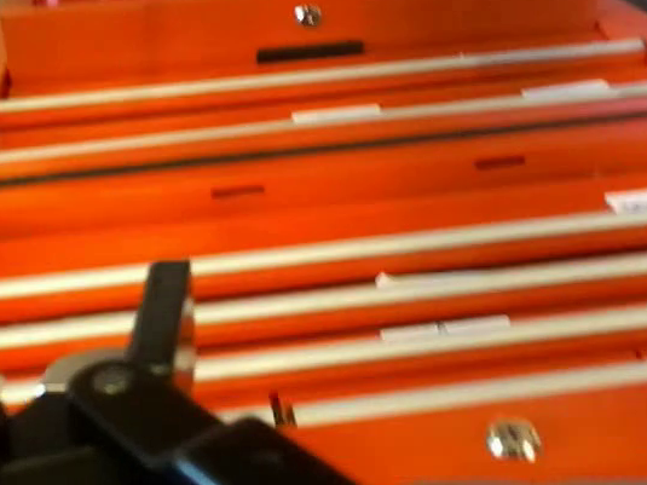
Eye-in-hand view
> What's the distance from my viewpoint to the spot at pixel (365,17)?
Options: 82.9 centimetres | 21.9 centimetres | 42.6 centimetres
82.9 centimetres
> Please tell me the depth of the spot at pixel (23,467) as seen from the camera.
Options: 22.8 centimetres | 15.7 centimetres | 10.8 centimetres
10.8 centimetres
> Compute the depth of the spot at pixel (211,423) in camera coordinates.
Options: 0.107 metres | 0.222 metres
0.107 metres
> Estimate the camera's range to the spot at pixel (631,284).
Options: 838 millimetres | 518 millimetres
518 millimetres
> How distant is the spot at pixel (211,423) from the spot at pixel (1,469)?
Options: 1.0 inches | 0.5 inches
1.0 inches
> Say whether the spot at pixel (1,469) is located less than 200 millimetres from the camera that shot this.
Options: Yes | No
Yes
